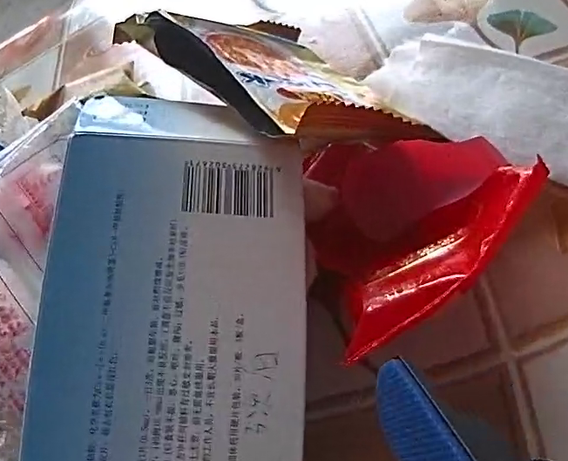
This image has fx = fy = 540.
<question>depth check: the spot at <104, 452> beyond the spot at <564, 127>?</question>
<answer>no</answer>
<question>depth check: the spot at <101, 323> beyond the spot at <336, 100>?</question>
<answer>no</answer>
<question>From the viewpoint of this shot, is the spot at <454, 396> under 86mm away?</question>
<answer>no</answer>
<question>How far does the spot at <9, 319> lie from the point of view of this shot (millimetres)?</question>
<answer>around 152mm</answer>
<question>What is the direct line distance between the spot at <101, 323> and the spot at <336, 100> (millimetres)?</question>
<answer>around 94mm</answer>
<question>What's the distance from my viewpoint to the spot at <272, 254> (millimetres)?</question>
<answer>around 145mm</answer>
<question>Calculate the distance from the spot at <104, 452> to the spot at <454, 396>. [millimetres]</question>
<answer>around 98mm</answer>
